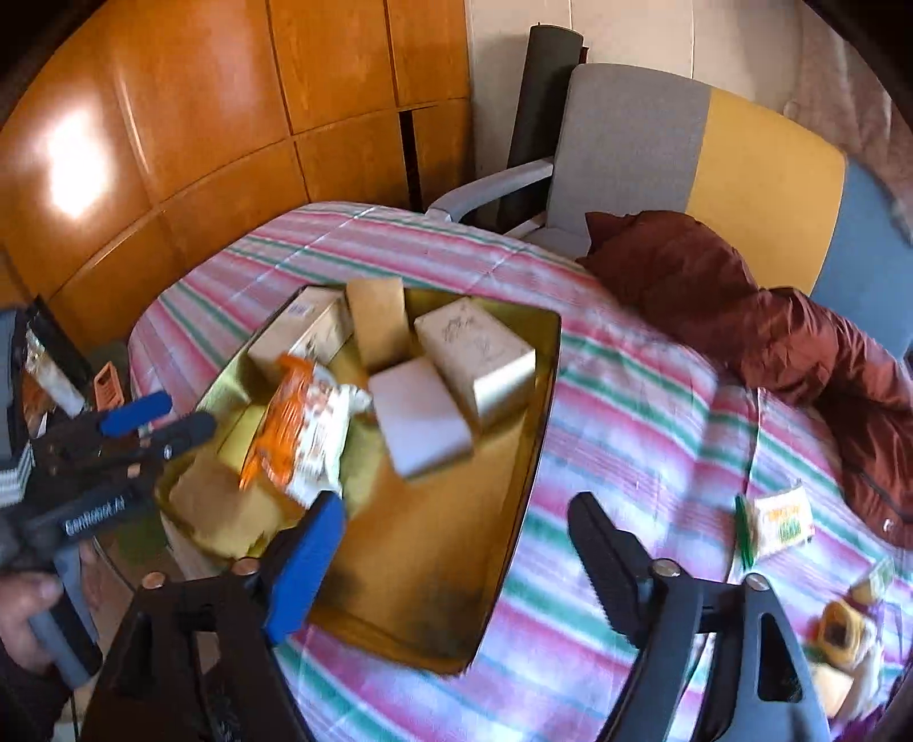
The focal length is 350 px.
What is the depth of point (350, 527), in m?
0.234
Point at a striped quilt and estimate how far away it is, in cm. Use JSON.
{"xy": [627, 411], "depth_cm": 27.3}
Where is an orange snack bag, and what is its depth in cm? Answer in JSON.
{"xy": [303, 438], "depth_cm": 21.5}
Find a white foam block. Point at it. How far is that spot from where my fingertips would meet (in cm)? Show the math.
Where the fingertips would meet: at (457, 497), depth ≈ 12.9 cm
White foam block: at (420, 420), depth ≈ 25.4 cm
Ahead = object depth − fingertip depth = 25.4 − 12.9 = 12.5 cm
Right of the fingertips ≈ -2.6 cm
Down from the fingertips ≈ -2.2 cm
Distance = √(ahead² + right² + down²) = √(12.5² + (-2.6)² + (-2.2)²) = 13.0 cm
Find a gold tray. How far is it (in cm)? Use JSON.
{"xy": [432, 576], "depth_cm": 21.0}
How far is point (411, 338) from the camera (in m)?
0.325
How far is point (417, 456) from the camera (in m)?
0.237
